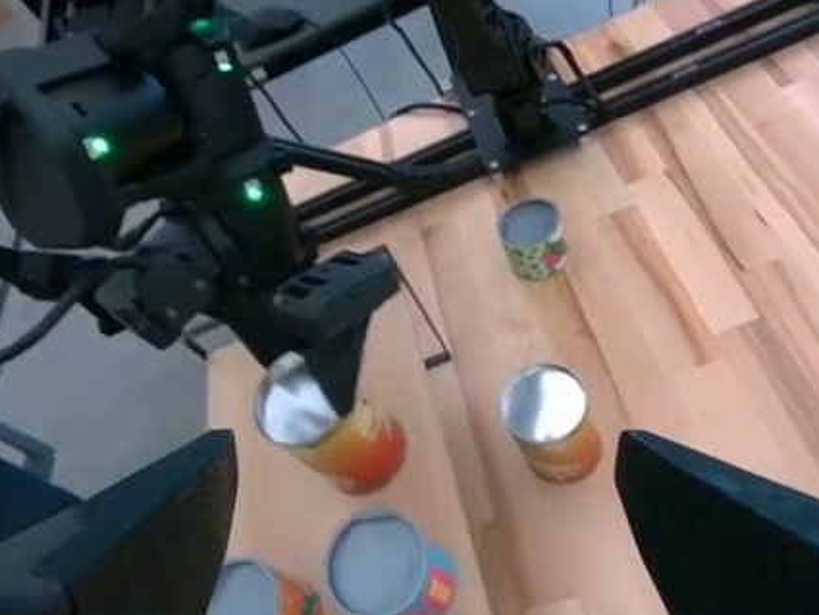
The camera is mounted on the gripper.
What is the lateral distance, with direction, from the gripper tips to the peach-labelled can at (550, 427)? Roughly is fine. Say it as you would aloud.
Twelve centimetres to the right

Given the gripper's current pointing direction, how far ahead of the fingertips is the peach-labelled can at (550, 427)? Roughly is fine. Say it as you would aloud.
Thirty-two centimetres

